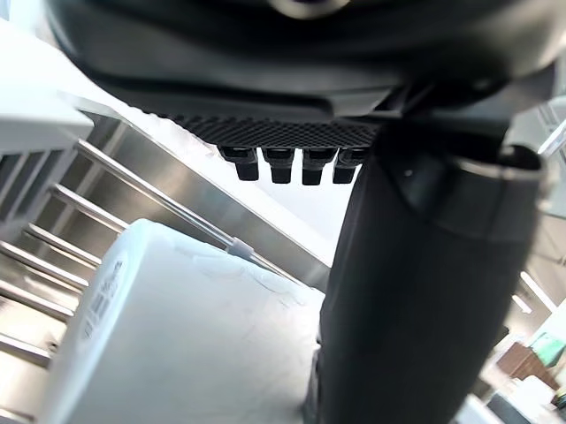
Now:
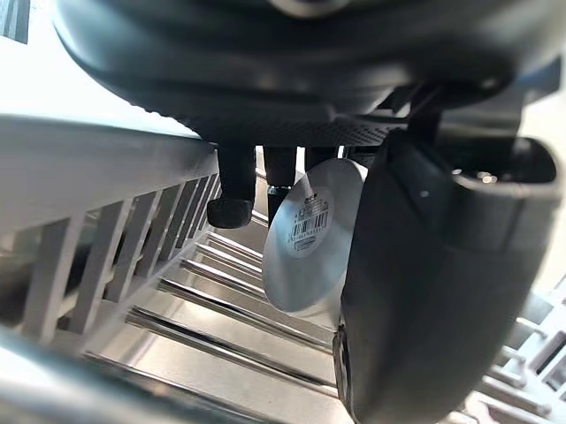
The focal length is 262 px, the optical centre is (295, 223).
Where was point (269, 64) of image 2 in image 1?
on the gripper
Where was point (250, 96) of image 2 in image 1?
on the gripper
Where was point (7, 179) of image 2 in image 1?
out of view
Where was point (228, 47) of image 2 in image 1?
on the gripper
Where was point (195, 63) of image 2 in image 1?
on the gripper
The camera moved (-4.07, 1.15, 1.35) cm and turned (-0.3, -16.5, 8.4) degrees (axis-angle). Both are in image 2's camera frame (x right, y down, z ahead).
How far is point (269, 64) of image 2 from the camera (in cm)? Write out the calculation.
Same point in image 1: it moves with the camera, so can't triangulate
Depth by eye ~ 4.4 cm
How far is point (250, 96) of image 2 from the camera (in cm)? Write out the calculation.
Same point in image 1: it moves with the camera, so can't triangulate
Depth by eye ~ 5.0 cm
